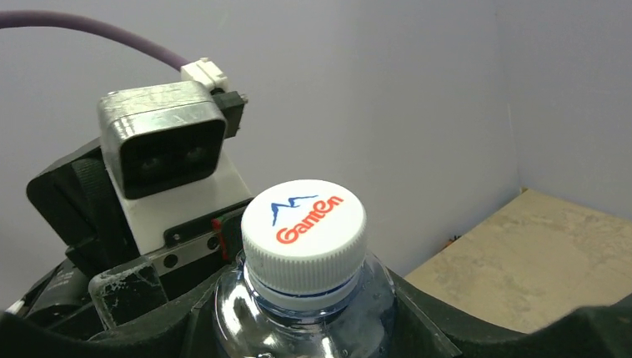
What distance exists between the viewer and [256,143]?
58.7cm

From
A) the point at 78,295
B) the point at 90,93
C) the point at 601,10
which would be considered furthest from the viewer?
the point at 601,10

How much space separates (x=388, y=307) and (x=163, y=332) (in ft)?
0.19

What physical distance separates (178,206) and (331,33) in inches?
19.44

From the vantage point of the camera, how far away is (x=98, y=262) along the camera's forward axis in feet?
0.70

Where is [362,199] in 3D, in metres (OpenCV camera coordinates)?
(0.088, 0.040, 0.690)

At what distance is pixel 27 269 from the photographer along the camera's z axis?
50.4 cm

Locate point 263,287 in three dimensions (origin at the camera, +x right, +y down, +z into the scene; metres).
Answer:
(-0.013, 0.026, 0.087)

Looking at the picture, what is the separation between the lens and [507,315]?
1.914 ft

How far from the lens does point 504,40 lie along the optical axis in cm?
70.1

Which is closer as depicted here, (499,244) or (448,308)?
(448,308)

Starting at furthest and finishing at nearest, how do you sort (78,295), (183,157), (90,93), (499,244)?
(499,244), (90,93), (78,295), (183,157)

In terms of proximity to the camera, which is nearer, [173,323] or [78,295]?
[173,323]

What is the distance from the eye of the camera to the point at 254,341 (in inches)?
3.57

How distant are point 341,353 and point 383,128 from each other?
0.61 meters

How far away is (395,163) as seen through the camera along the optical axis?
697mm

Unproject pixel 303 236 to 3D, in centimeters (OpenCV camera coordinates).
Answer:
(-0.3, 1.4, 8.5)

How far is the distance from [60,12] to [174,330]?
48.6 centimetres

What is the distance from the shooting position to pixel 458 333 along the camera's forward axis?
0.07 m

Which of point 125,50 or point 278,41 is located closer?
point 125,50

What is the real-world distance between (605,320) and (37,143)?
1.945ft

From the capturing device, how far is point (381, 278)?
0.344ft

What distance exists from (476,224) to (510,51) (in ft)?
1.21
